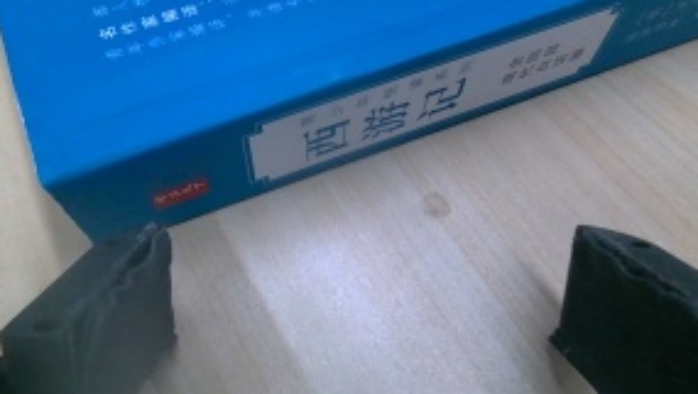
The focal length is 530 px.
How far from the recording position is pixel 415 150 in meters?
0.129

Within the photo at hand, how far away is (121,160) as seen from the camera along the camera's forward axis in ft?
0.293

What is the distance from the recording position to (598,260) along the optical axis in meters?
0.083

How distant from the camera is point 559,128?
0.134m

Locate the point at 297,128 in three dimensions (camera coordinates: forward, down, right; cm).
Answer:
(10.5, -1.3, -1.0)

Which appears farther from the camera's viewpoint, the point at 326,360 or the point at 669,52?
the point at 669,52

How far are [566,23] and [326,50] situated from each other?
0.175 feet

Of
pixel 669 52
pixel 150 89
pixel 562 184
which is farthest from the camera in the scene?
pixel 669 52

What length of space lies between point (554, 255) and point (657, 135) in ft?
0.149

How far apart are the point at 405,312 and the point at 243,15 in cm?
6.7

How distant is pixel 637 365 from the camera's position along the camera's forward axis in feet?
0.246

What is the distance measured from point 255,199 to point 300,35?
3.7 cm

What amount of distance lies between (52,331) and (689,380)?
7.6cm

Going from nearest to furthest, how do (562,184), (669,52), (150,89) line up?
1. (150,89)
2. (562,184)
3. (669,52)

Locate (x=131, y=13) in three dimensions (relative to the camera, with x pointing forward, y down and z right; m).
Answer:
(0.104, -0.036, -0.043)

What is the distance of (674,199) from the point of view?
0.406 feet

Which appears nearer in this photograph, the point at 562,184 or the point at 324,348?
the point at 324,348

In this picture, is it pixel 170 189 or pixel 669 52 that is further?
pixel 669 52

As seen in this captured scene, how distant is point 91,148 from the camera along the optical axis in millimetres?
89

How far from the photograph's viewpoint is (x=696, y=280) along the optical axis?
0.073 meters

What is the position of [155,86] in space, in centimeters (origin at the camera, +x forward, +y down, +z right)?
(9.6, -2.0, -3.5)

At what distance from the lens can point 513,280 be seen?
0.111 meters

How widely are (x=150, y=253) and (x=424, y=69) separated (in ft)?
0.208
